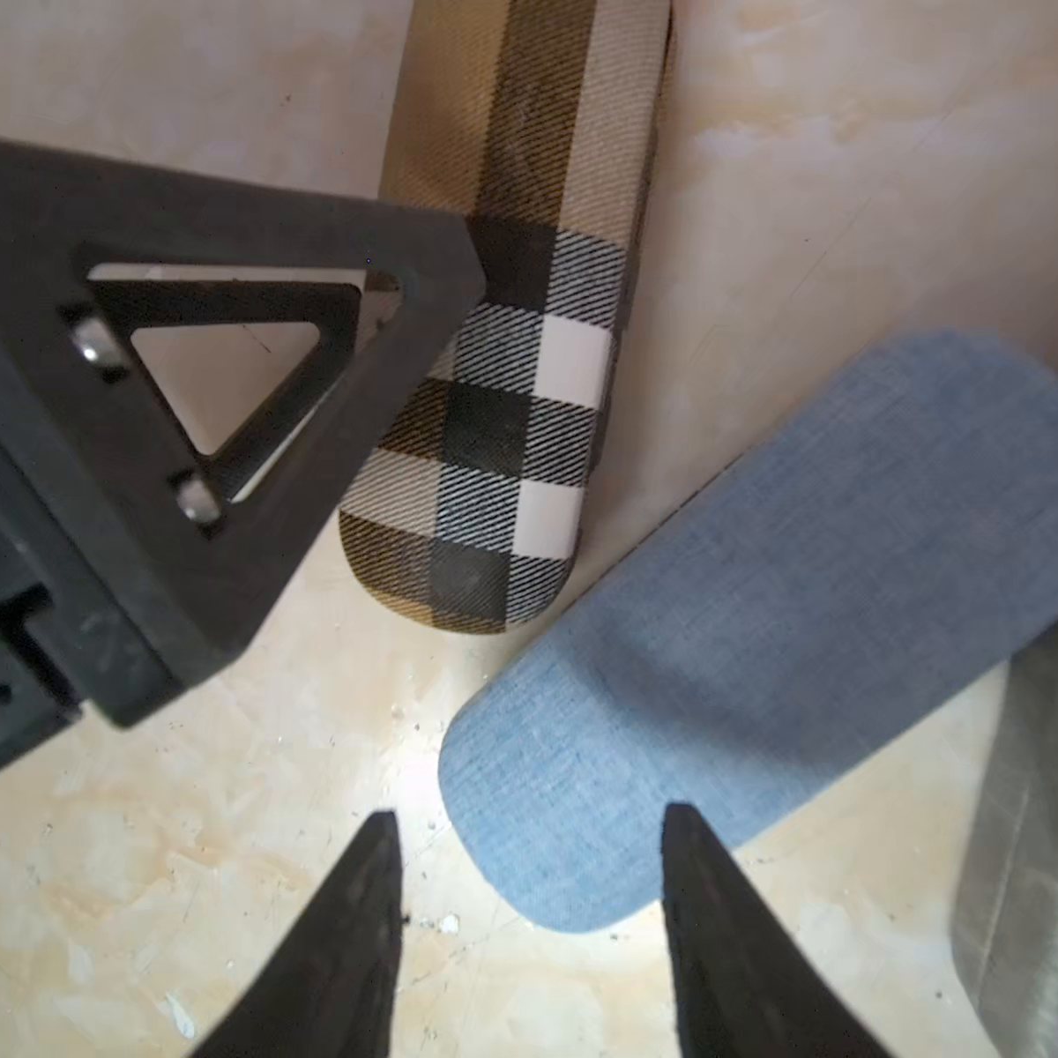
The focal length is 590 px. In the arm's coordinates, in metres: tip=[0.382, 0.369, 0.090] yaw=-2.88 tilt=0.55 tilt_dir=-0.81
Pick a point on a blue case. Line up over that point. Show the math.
Blue case: at (816, 596)
Where the gripper would land: (573, 768)
Offset right in the image ≈ 0.050 m
Offset up in the image ≈ 0.038 m
Image right, in the arm's axes = (cos(yaw), sin(yaw)) = (cos(-2.88), sin(-2.88)) = (-0.966, -0.259)
Image up, in the arm's axes = (-sin(yaw), cos(yaw)) = (0.259, -0.966)
Move = offset right * image right + offset up * image up = 0.050 * (-0.966, -0.259) + 0.038 * (0.259, -0.966) = (-0.038, -0.050) m
Goal = tip + move = (0.382, 0.369) + (-0.038, -0.050) = (0.344, 0.319) m
Length of the move = sqrt((-0.038)^2 + (-0.050)^2) = 0.063 m
Lined up to begin with (within 0.02 m)? 0.063 >= 0.02, so no
